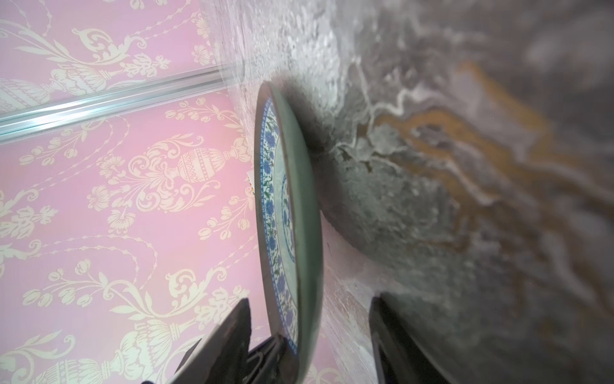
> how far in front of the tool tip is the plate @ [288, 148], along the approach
Approximately 0.8 inches.
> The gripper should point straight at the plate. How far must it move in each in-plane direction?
Approximately 0.3 inches left and 2.5 inches up.
